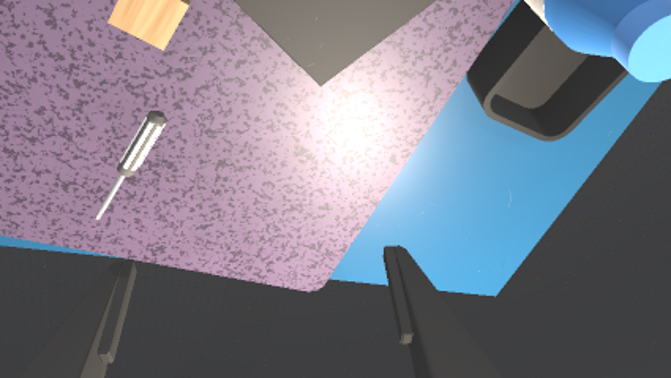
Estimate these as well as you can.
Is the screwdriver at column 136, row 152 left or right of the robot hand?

Left.

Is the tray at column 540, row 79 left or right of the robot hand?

Right.

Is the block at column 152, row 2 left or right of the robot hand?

Left.

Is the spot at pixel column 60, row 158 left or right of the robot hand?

Left.

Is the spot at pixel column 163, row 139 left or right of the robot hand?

Left.

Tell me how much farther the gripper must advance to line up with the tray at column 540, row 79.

219 millimeters.

